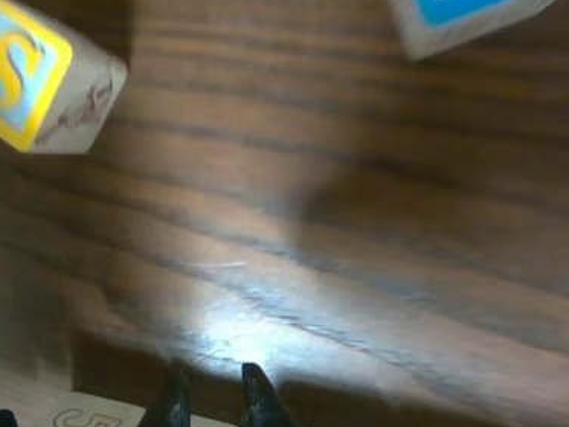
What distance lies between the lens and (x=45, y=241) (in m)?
0.152

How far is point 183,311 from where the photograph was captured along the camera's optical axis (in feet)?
0.479

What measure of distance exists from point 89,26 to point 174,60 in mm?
30

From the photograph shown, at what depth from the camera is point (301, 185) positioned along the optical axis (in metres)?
0.137

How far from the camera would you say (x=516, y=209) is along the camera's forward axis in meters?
0.130

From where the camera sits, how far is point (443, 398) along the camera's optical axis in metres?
0.136

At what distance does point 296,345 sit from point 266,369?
1.2cm

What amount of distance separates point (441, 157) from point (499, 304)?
3.9 cm

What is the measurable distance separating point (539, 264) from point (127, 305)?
0.368 feet

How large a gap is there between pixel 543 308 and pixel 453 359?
24mm

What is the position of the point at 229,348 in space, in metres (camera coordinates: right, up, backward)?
(-0.016, -0.040, -0.145)

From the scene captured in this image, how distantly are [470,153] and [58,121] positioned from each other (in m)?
0.104

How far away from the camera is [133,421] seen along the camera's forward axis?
5.64 inches

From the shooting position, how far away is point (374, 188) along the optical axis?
134 mm

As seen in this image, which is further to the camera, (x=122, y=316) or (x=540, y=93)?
(x=122, y=316)

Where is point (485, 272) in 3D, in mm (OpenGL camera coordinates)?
(49, -15, -132)

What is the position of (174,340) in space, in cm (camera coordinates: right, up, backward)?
(-3.4, -3.9, -14.7)

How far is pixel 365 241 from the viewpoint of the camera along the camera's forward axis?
136mm

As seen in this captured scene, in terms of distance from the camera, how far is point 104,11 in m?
0.142

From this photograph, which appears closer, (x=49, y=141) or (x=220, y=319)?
(x=49, y=141)
